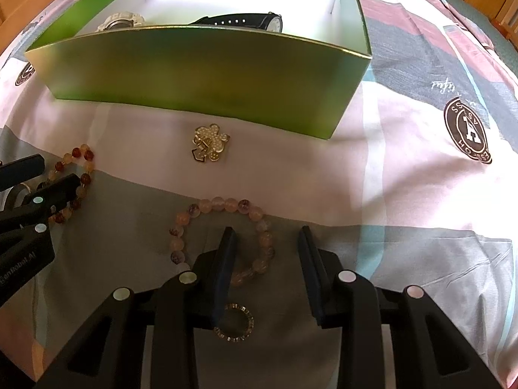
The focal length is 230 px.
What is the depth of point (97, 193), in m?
0.125
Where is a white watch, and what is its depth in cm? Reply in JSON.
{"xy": [119, 21], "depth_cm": 15.7}
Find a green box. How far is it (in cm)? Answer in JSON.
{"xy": [204, 88], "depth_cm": 12.8}
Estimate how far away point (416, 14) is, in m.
0.292
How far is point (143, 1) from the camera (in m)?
0.225
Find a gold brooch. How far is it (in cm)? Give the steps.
Pixel: (210, 147)
Edges: (198, 161), (217, 125)
Size in the image = sqrt((217 - 198)**2 + (161 - 125)**2) = 41 px
True size ~ 2.5 cm
Distance from the camera = focal length * true size / size in the image = 230 * 2.5 / 41 = 14.0 cm
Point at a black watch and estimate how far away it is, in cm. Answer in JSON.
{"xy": [242, 21], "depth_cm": 18.9}
